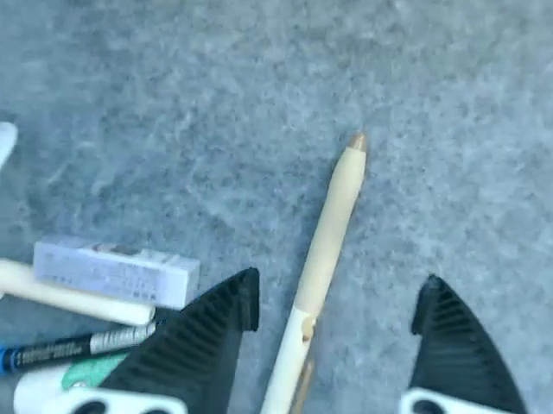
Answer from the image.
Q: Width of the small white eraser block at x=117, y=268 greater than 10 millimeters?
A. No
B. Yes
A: B
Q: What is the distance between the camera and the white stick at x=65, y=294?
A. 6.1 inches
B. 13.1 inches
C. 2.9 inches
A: A
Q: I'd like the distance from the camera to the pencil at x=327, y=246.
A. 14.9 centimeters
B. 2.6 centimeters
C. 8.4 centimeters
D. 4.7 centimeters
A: A
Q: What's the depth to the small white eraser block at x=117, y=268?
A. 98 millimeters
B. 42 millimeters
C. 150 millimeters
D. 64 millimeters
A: C
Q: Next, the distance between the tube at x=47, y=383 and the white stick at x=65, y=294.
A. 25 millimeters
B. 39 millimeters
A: B
